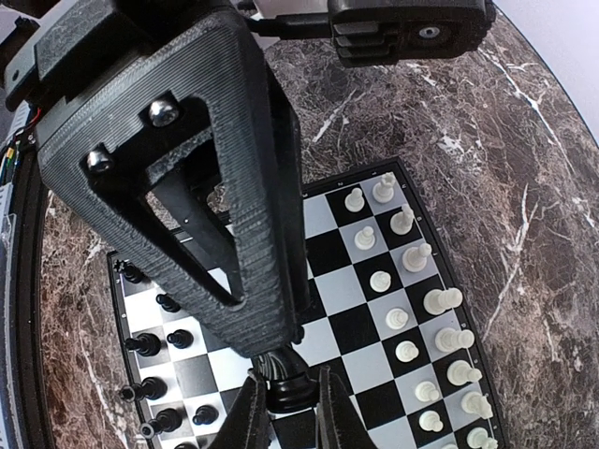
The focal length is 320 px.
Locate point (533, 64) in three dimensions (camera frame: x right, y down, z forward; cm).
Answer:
(35.5, -23.5, 33.4)

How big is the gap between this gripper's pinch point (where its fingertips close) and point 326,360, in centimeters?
13.9

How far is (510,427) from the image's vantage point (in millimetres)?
198

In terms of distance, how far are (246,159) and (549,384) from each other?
32.9 centimetres

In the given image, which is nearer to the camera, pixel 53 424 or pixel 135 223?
pixel 135 223

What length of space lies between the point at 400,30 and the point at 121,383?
31.6 centimetres

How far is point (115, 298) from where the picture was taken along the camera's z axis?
0.25m

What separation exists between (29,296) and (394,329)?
1.221 ft

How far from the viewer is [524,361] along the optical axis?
217 millimetres

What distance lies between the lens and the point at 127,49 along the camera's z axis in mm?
61

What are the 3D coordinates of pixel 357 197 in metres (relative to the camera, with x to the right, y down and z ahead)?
(0.053, -0.022, 0.252)

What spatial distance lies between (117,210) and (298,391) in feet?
0.23

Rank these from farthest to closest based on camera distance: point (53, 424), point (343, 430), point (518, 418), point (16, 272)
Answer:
1. point (16, 272)
2. point (53, 424)
3. point (518, 418)
4. point (343, 430)

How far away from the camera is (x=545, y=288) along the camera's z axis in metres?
0.24

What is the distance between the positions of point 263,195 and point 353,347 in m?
0.19

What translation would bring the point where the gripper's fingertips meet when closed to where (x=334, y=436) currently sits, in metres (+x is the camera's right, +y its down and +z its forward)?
(0.009, -0.005, -0.033)

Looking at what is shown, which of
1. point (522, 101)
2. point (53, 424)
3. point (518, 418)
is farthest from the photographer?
point (522, 101)

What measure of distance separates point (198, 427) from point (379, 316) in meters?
0.17

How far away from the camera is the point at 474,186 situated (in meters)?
0.28

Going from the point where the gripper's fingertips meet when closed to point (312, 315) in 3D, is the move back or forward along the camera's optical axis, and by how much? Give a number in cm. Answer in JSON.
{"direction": "forward", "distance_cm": 14.0}

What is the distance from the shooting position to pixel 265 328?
76 mm

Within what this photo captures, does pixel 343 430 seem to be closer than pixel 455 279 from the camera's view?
Yes

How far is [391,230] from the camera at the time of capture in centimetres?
25.1

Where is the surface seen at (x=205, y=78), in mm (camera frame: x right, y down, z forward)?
(-18, -31, 60)

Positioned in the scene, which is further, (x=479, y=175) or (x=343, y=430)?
(x=479, y=175)

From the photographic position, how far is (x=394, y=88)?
0.32 metres

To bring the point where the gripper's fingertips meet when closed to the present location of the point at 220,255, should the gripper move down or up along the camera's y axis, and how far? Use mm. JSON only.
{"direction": "up", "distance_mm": 40}
